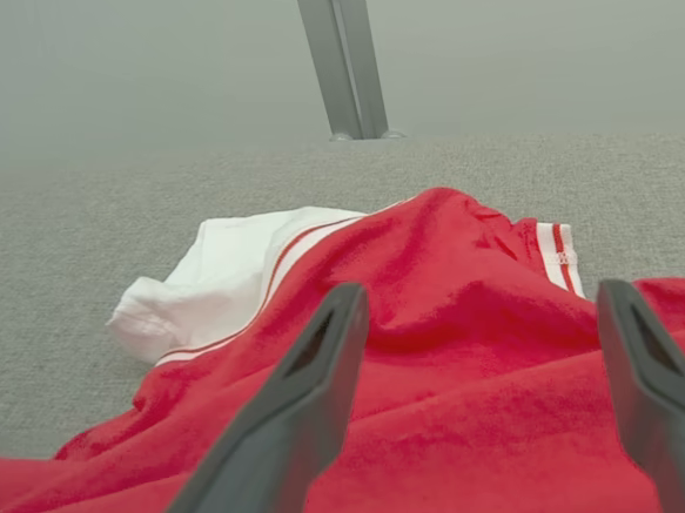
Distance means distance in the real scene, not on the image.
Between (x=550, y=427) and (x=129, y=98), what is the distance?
30.52 inches

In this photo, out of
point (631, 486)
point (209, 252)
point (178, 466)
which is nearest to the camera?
point (631, 486)

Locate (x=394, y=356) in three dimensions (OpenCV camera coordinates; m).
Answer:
(0.019, 0.037, 0.215)

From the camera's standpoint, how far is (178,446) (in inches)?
7.12

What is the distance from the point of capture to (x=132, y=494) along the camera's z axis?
17.5 cm

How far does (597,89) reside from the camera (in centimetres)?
65.3

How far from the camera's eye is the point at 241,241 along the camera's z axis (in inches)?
11.61

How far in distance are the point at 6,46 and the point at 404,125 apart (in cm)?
51.2

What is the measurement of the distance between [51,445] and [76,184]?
254mm

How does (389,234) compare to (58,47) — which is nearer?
(389,234)

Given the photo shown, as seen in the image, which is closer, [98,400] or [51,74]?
[98,400]

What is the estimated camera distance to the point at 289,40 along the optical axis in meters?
0.713

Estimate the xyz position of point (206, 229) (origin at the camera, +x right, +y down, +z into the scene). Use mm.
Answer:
(-68, -14, 317)

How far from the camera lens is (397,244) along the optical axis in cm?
24.3

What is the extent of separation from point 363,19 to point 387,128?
13.7cm

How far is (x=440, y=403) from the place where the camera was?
16.5 centimetres

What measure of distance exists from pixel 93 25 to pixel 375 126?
35.9 centimetres

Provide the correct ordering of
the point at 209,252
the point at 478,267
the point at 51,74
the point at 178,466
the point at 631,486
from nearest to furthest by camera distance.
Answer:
the point at 631,486 → the point at 178,466 → the point at 478,267 → the point at 209,252 → the point at 51,74

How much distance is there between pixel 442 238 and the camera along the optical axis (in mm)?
245

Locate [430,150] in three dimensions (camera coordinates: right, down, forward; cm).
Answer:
(6.0, -7.2, 39.2)

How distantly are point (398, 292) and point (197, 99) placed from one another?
63.2cm

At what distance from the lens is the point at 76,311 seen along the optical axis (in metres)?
0.303

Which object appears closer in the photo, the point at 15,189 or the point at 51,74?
the point at 15,189
